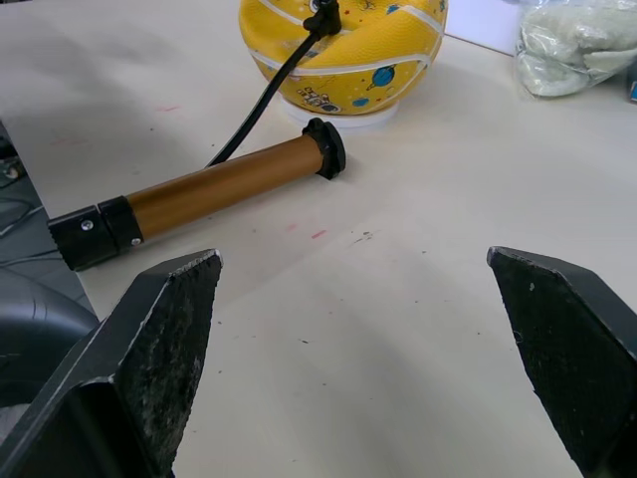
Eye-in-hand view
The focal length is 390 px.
<question>Is the pump near <225, 185> at a shallower depth than the spot at <518, 23>? True or false?</question>
<answer>True.</answer>
<question>Between the spot at <55, 319> and the spot at <333, 139>, which is at greater depth?</question>
<answer>The spot at <55, 319>.</answer>
<question>Is the camera closer to the spot at <297, 112> than to the spot at <397, 344>? True or false?</question>
<answer>False.</answer>
<question>the depth at the spot at <396, 423>? Round it.</question>
<answer>17 cm.</answer>
